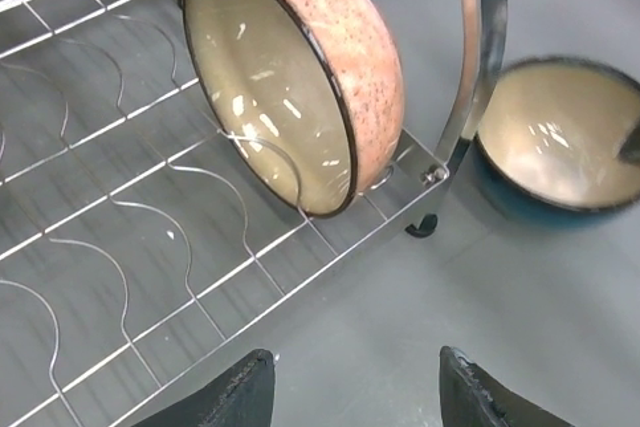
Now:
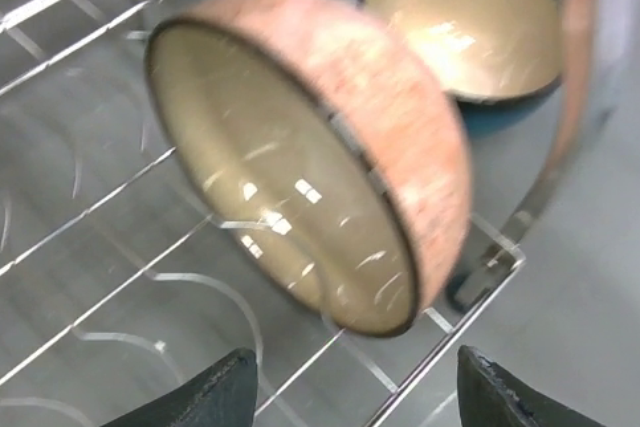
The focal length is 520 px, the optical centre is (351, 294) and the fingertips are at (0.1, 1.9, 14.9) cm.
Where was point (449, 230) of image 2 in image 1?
[381, 117]
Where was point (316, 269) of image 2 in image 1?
[291, 168]
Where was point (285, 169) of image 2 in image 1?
[277, 91]
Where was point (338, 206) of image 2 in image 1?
[313, 122]
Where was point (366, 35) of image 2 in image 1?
out of view
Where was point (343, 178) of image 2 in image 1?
[318, 98]
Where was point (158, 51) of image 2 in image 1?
out of view
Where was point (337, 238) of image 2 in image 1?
[310, 144]
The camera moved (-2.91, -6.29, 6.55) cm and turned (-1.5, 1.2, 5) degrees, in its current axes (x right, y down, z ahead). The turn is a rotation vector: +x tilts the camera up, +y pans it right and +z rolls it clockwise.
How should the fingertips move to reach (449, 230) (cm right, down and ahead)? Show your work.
In image 1: (381, 117)
Lens distortion: small
Corrected for the turn = (381, 117) rotated by (1.5, -1.2, -5) degrees = (354, 100)
Disparity in y = 100 - 230 = -130 px
Pixels from centre = 100 - 294 = -194 px
Depth = (focal length * move down - pixels from centre * move ahead) / disparity = (520 * (-6.29) - (-194) * 6.55) / (-130) = (-3270.8 - (-1270.7)) / (-130) = -2000.1 / (-130) = 15.4 cm
Right of the camera = (x - centre x) * depth / focal length = (449 - 351) * 15.4 / 520 = 2.9 cm
Down from the camera = (y - centre y) * depth / focal length = (230 - 294) * 15.4 / 520 = -1.9 cm
From the fingertips = (right, down, depth) - fingertips = (2.9, -1.9, 15.4) - (0.1, 1.9, 14.9) = (2.8, -3.8, 0.5) cm
Would closing now pinch that exact spot? no
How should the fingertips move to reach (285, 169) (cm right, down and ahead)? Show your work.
In image 1: (277, 91)
Lens distortion: small
Corrected for the turn = (277, 91) rotated by (1.5, -1.2, -5) degrees = (247, 82)
Disparity in y = 82 - 169 = -87 px
Pixels from centre = 82 - 294 = -212 px
Depth = (focal length * move down - pixels from centre * move ahead) / disparity = (520 * (-6.29) - (-212) * 6.55) / (-87) = (-3270.8 - (-1388.6)) / (-87) = -1882.2 / (-87) = 21.6 cm
Right of the camera = (x - centre x) * depth / focal length = (285 - 351) * 21.6 / 520 = -2.7 cm
Down from the camera = (y - centre y) * depth / focal length = (169 - 294) * 21.6 / 520 = -5.2 cm
From the fingertips = (right, down, depth) - fingertips = (-2.7, -5.2, 21.6) - (0.1, 1.9, 14.9) = (-2.8, -7.1, 6.7) cm
Would closing now pinch that exact spot? no
